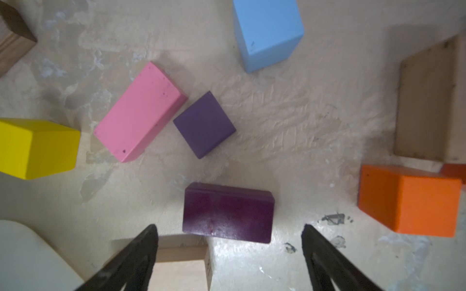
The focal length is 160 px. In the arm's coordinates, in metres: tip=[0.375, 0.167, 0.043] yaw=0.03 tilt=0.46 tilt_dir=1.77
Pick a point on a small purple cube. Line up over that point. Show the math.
Small purple cube: at (203, 125)
Where the gripper would land: (233, 224)
Gap right in the picture ≈ -0.019 m
Gap up in the picture ≈ 0.062 m
Picture right, in the arm's axes = (cos(yaw), sin(yaw)) = (cos(0.03), sin(0.03)) = (1.000, 0.030)
Picture up, in the arm's axes = (-sin(yaw), cos(yaw)) = (-0.030, 1.000)
Move = gap right * picture right + gap up * picture up = -0.019 * (1.000, 0.030) + 0.062 * (-0.030, 1.000) = (-0.021, 0.061) m
Goal = tip + move = (0.375, 0.167) + (-0.021, 0.061) = (0.354, 0.228) m
Distance to move = sqrt((-0.021)^2 + 0.061^2) = 0.065 m
Lined up before the move (within 0.02 m)? 0.065 >= 0.02, so no
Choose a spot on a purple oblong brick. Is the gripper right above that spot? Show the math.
Purple oblong brick: at (228, 212)
Where the gripper would land: (233, 224)
Gap right in the picture ≈ -0.004 m
Gap up in the picture ≈ 0.008 m
Picture right, in the arm's axes = (cos(yaw), sin(yaw)) = (cos(0.03), sin(0.03)) = (1.000, 0.030)
Picture up, in the arm's axes = (-sin(yaw), cos(yaw)) = (-0.030, 1.000)
Move = gap right * picture right + gap up * picture up = -0.004 * (1.000, 0.030) + 0.008 * (-0.030, 1.000) = (-0.004, 0.008) m
Goal = tip + move = (0.375, 0.167) + (-0.004, 0.008) = (0.371, 0.175) m
Distance to move = sqrt((-0.004)^2 + 0.008^2) = 0.009 m
Lined up (within 0.02 m)? 0.009 < 0.02, so yes
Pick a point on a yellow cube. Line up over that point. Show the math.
Yellow cube: at (37, 148)
Where the gripper would land: (233, 224)
Gap right in the picture ≈ -0.123 m
Gap up in the picture ≈ 0.048 m
Picture right, in the arm's axes = (cos(yaw), sin(yaw)) = (cos(0.03), sin(0.03)) = (1.000, 0.030)
Picture up, in the arm's axes = (-sin(yaw), cos(yaw)) = (-0.030, 1.000)
Move = gap right * picture right + gap up * picture up = -0.123 * (1.000, 0.030) + 0.048 * (-0.030, 1.000) = (-0.124, 0.044) m
Goal = tip + move = (0.375, 0.167) + (-0.124, 0.044) = (0.251, 0.211) m
Distance to move = sqrt((-0.124)^2 + 0.044^2) = 0.132 m
Lined up before the move (within 0.02 m)? 0.132 >= 0.02, so no
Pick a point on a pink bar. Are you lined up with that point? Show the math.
Pink bar: at (140, 113)
Where the gripper would land: (233, 224)
Gap right in the picture ≈ -0.062 m
Gap up in the picture ≈ 0.069 m
Picture right, in the arm's axes = (cos(yaw), sin(yaw)) = (cos(0.03), sin(0.03)) = (1.000, 0.030)
Picture up, in the arm's axes = (-sin(yaw), cos(yaw)) = (-0.030, 1.000)
Move = gap right * picture right + gap up * picture up = -0.062 * (1.000, 0.030) + 0.069 * (-0.030, 1.000) = (-0.064, 0.067) m
Goal = tip + move = (0.375, 0.167) + (-0.064, 0.067) = (0.311, 0.234) m
Distance to move = sqrt((-0.064)^2 + 0.067^2) = 0.093 m
Lined up (within 0.02 m)? 0.093 >= 0.02, so no
